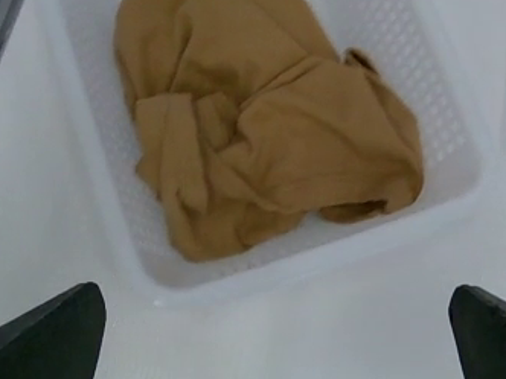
At what distance from the camera does the white basket near (x=441, y=114) appear? -> around 0.43 m
How far does the white basket near (x=441, y=114) sit to either side of the jaws? -> right: 0.11 m
